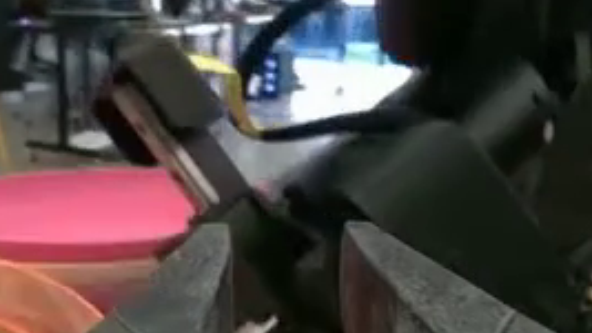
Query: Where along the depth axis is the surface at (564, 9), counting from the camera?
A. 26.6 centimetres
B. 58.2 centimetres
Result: A.
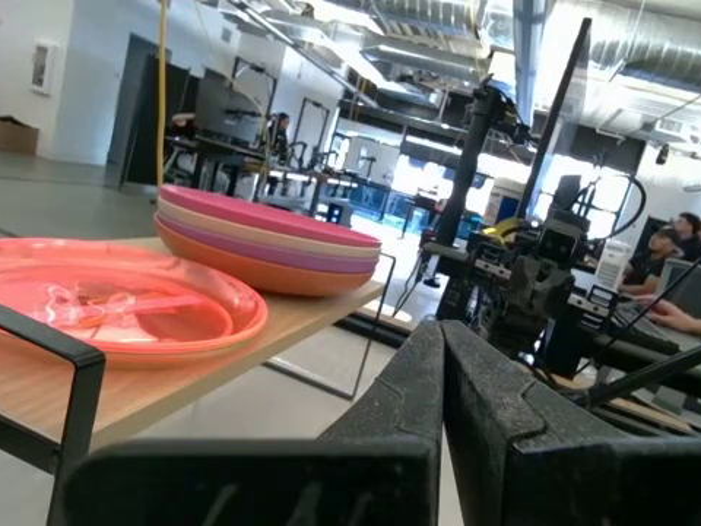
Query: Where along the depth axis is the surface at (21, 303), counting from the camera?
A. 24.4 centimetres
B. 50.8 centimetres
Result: A.
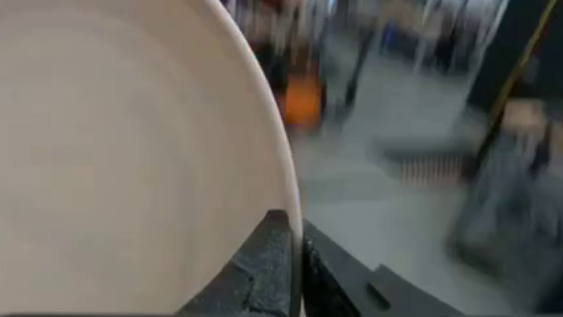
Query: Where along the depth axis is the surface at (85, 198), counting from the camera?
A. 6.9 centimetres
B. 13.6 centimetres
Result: B.
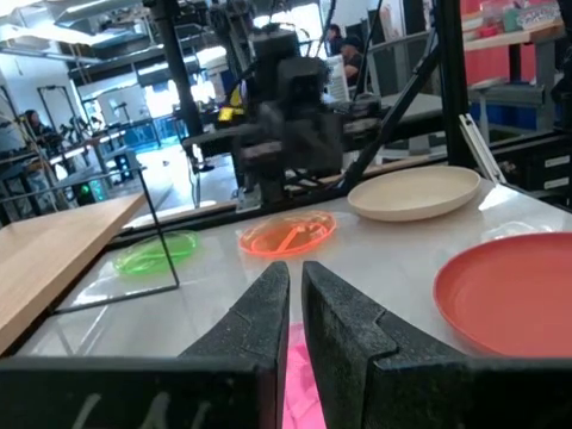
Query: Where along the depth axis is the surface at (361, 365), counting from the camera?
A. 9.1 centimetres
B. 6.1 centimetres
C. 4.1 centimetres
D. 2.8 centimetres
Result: B.
